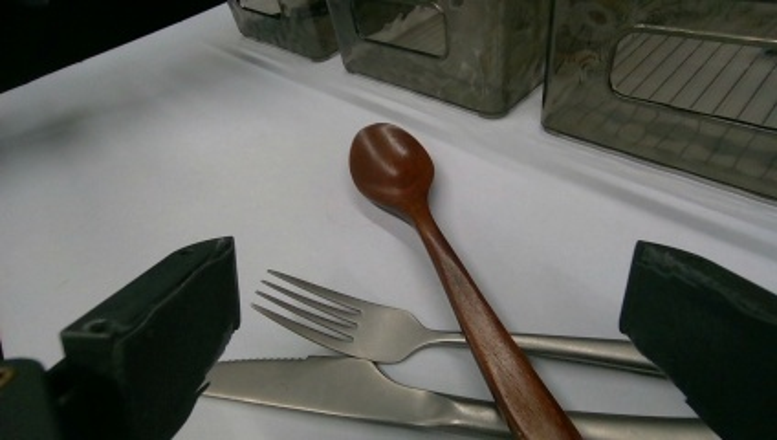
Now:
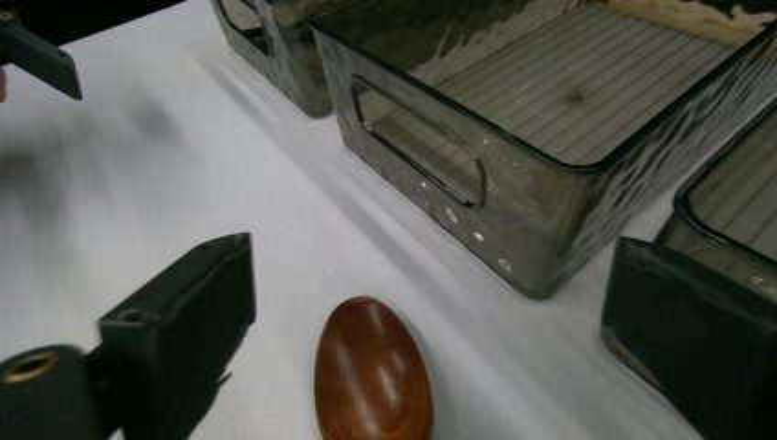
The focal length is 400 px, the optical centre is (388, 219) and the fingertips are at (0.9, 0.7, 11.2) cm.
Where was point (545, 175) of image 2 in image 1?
out of view
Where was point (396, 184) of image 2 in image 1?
[389, 78]
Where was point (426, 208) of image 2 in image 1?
[412, 86]
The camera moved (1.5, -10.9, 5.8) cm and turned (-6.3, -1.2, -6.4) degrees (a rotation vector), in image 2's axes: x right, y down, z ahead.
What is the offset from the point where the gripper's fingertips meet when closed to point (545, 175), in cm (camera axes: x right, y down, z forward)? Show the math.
Same point in image 1: out of view, so can't triangulate
Estimated depth ≈ 11.6 cm
Right of the camera = (x − centre x) × depth / focal length = (545 − 388) × 11.6 / 400 = 4.6 cm
Down from the camera = (y − centre y) × depth / focal length = (175 − 219) × 11.6 / 400 = -1.3 cm
Offset = (right, down, depth) − fingertips = (4.6, -1.3, 11.6) − (0.9, 0.7, 11.2) = (3.7, -2.0, 0.4) cm
Would the fingertips close on that exact spot? maybe
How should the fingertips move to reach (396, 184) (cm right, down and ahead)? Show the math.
Same point in image 1: (389, 78)
Lens distortion: small
With the camera's turn undone = (389, 78) rotated by (6.3, 1.2, 6.4) degrees = (417, 28)
Parallax in y = 28 − 184 = -156 px
Pixels from centre = 28 − 219 = -191 px
Depth = (focal length × move down − pixels from centre × move ahead) / parallax = (400 × (-10.9) − (-191) × 5.8) / (-156) = (-4360 − (-1107.8)) / (-156) = -3252.2 / (-156) = 20.8 cm
Right of the camera = (x − centre x) × depth / focal length = (396 − 388) × 20.8 / 400 = 0.4 cm
Down from the camera = (y − centre y) × depth / focal length = (184 − 219) × 20.8 / 400 = -1.8 cm
Offset = (right, down, depth) − fingertips = (0.4, -1.8, 20.8) − (0.9, 0.7, 11.2) = (-0.5, -2.5, 9.6) cm
Would the fingertips close on that exact spot? no
